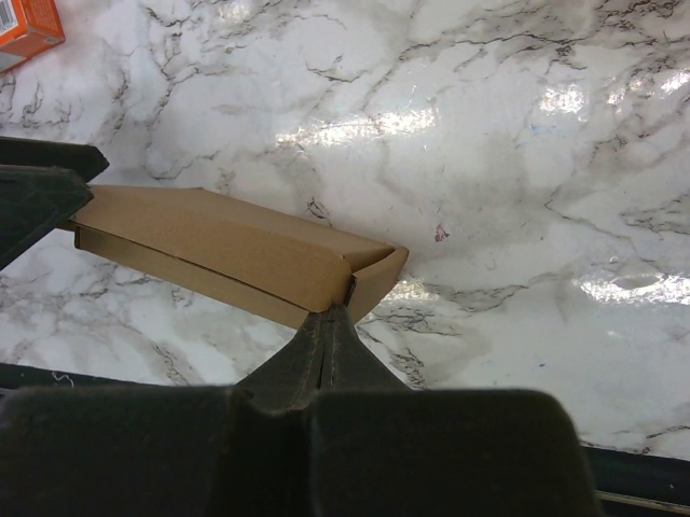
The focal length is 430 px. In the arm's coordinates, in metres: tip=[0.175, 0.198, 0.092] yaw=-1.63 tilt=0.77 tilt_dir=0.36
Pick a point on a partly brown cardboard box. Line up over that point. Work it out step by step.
Partly brown cardboard box: at (278, 266)
Spot straight below the gripper: (360, 294)
Error right in the image ≈ -0.017 m
Error up in the image ≈ 0.018 m
Image right, in the arm's axes = (cos(yaw), sin(yaw)) = (cos(-1.63), sin(-1.63)) = (-0.059, -0.998)
Image up, in the arm's axes = (-sin(yaw), cos(yaw)) = (0.998, -0.059)
Move = error right × image right + error up × image up = -0.017 × (-0.059, -0.998) + 0.018 × (0.998, -0.059) = (0.019, 0.016) m
New position = tip + move = (0.175, 0.198) + (0.019, 0.016) = (0.194, 0.214) m
Length of the move = √(0.019² + 0.016²) = 0.025 m
Lined up to begin with (within 0.02 m)? 0.025 ≥ 0.02, so no
